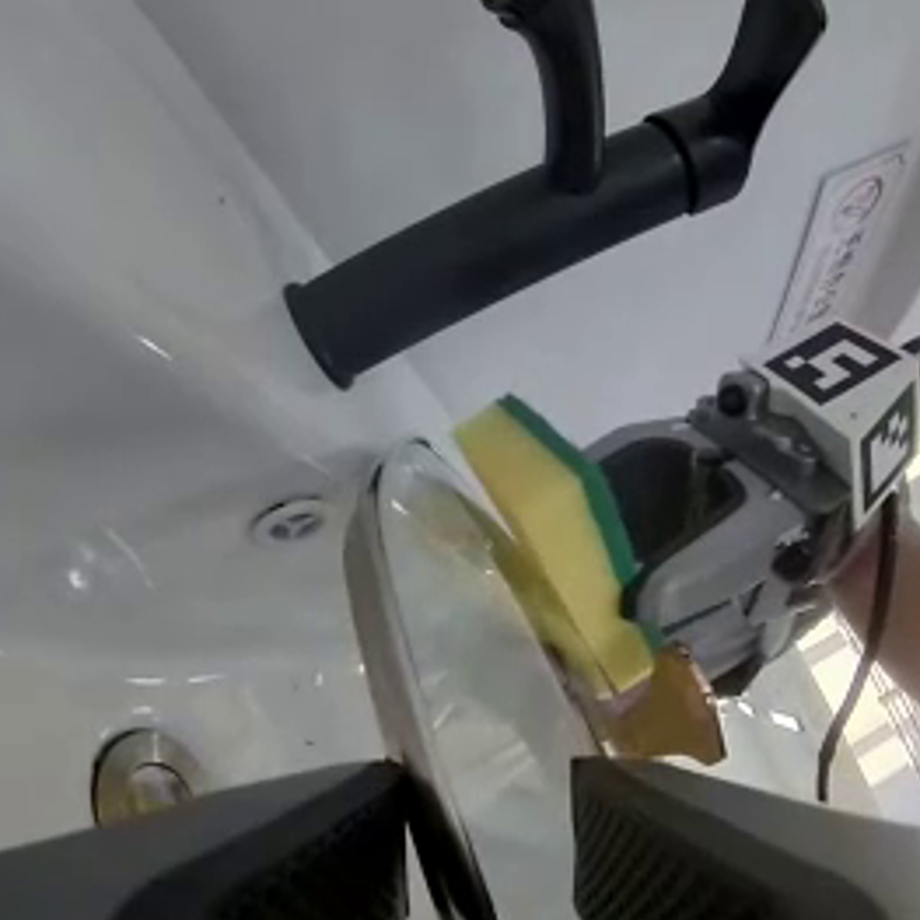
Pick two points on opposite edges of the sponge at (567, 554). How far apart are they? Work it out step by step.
Real span ~ 12.6 cm
Edge pixels: (507, 396), (618, 690)
Apparent span = sqrt((618 - 507)**2 + (690 - 396)**2) = 314 px
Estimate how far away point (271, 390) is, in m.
0.142
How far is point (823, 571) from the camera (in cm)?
24.4
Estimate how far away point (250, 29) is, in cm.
14.2
